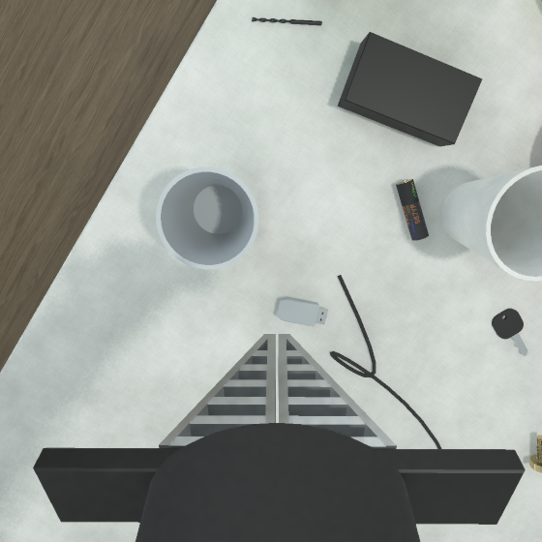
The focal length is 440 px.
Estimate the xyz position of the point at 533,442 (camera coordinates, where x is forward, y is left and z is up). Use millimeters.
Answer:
(427, -258, -169)

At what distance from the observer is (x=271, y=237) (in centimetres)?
37.3

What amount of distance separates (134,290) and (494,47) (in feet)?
1.173

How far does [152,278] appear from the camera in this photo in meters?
0.376

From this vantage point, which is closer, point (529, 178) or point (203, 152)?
point (529, 178)

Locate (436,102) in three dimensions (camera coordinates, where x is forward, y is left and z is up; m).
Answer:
(0.328, -0.125, 0.127)

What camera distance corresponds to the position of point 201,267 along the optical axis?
11.31 inches

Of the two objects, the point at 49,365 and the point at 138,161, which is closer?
the point at 138,161

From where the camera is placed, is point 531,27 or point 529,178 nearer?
point 529,178

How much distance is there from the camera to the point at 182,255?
0.287m

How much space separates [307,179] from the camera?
1.195ft

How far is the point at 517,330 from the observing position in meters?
0.398

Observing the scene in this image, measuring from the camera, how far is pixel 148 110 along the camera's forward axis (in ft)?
3.346

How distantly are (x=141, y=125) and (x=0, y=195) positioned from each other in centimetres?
38.3

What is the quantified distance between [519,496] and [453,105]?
1.266 ft

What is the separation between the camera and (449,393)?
1.352 ft

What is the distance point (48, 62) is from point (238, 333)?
0.930 m
